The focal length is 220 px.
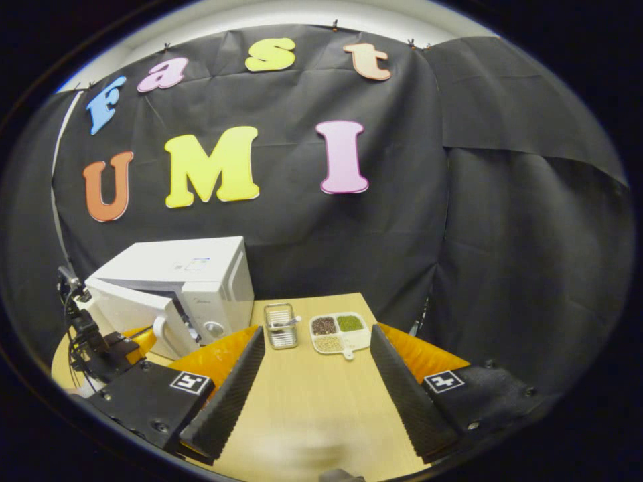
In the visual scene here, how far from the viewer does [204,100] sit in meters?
0.56

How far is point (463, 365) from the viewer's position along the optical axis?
7.1 centimetres

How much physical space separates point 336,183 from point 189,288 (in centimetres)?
62.2

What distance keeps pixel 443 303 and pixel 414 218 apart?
464mm

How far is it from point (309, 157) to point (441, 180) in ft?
1.77

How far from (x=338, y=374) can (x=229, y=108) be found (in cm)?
101.2

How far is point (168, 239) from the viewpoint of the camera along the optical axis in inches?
26.14

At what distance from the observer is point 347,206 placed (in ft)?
2.61

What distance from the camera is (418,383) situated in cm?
6.7

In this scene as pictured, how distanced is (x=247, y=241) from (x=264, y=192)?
21.7 centimetres

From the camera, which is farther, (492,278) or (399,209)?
(399,209)

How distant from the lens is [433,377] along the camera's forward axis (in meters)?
0.06

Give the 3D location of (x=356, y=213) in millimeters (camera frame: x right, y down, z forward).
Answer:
(136, -118, 811)

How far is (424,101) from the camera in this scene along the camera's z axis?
25.79 inches

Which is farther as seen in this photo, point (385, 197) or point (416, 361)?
point (385, 197)

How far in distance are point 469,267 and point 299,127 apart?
866mm

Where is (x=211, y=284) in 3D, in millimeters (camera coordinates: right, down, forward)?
(-213, 97, 370)

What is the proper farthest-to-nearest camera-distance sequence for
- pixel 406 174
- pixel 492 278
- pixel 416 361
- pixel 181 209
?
pixel 406 174 > pixel 181 209 > pixel 492 278 > pixel 416 361

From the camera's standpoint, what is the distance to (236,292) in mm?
474

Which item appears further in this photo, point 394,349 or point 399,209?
point 399,209

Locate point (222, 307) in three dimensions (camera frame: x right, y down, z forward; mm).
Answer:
(-196, 150, 375)

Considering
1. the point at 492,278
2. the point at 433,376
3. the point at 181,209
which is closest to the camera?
the point at 433,376

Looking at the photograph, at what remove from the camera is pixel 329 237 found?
82.3 centimetres
